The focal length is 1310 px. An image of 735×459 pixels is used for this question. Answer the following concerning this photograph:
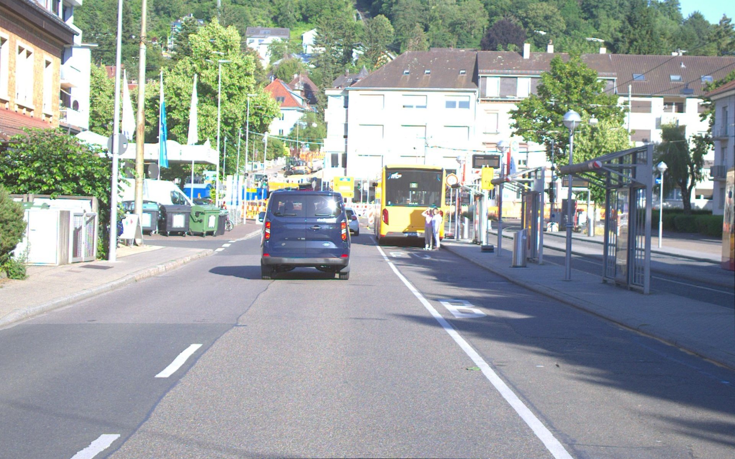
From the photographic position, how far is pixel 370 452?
27.6ft

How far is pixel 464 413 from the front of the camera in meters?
10.0

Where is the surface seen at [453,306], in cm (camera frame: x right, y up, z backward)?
(142, -132, -2125)

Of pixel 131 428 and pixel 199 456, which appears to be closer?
pixel 199 456

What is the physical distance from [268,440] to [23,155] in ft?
88.1

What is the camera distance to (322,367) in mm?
12916

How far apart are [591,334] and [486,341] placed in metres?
2.02

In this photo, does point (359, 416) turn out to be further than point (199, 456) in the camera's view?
Yes

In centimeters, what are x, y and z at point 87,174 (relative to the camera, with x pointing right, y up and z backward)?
(-721, 131, -3411)

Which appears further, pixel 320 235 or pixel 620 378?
pixel 320 235

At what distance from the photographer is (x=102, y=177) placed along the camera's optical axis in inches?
1347

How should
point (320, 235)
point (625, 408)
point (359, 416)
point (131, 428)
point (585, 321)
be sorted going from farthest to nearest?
point (320, 235) > point (585, 321) > point (625, 408) > point (359, 416) > point (131, 428)

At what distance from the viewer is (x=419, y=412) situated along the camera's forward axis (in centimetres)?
1023

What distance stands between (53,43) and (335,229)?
21.1 m

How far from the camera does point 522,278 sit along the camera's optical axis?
31082mm

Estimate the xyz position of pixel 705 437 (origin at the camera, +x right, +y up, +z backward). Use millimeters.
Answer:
(2414, -1496, -9300)

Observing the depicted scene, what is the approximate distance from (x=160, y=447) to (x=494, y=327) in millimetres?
9877

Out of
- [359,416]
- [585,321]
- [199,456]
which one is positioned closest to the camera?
[199,456]

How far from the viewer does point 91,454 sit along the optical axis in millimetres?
8200

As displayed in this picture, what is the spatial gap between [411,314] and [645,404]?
28.4 ft

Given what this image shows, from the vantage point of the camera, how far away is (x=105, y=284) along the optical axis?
83.1 feet

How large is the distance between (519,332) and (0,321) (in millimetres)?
6990

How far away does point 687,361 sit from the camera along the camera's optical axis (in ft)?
47.3
